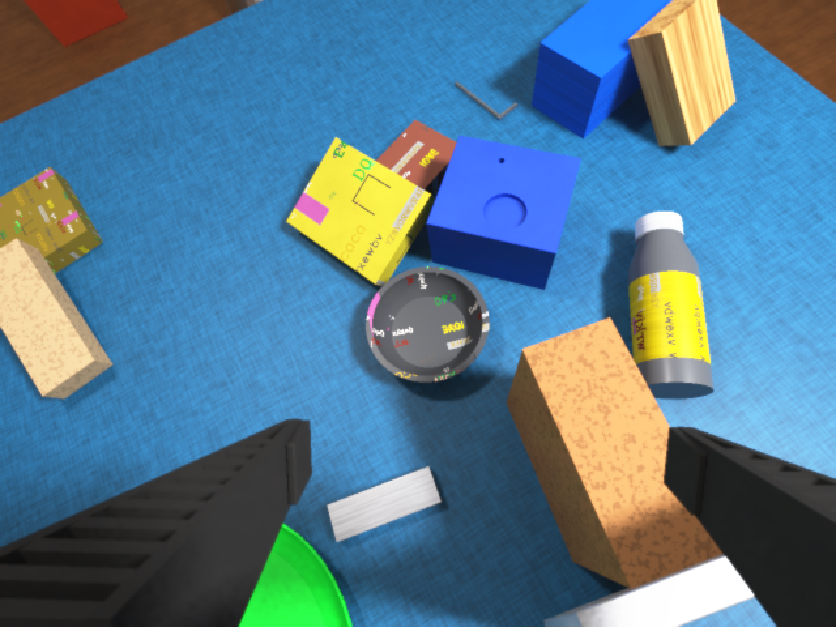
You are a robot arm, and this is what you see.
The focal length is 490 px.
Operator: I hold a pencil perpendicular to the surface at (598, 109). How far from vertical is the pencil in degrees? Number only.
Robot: 89
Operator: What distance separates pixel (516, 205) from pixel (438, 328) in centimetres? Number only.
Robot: 9.9
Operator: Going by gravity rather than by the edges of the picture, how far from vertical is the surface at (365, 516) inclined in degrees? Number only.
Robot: 90
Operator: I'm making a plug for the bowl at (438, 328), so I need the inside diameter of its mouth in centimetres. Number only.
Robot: 7.5
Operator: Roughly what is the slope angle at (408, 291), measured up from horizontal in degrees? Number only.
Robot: 54
